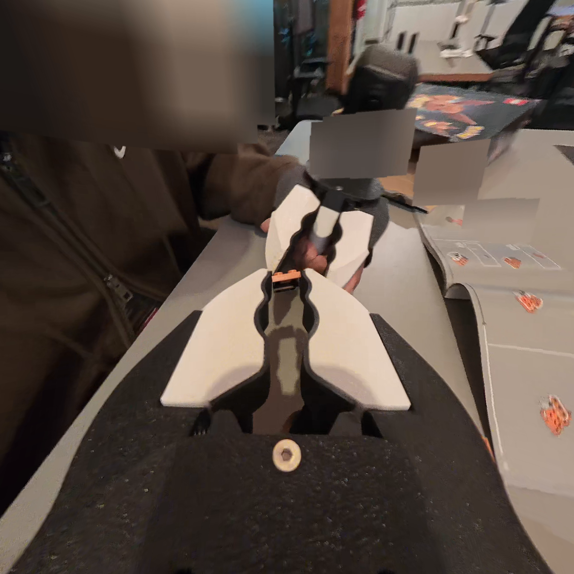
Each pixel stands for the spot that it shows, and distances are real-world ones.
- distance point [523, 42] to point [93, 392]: 484 cm.
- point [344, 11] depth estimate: 200 cm.
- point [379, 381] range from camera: 7 cm.
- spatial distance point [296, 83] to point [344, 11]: 120 cm.
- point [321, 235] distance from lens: 23 cm.
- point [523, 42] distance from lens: 277 cm.
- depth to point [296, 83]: 152 cm.
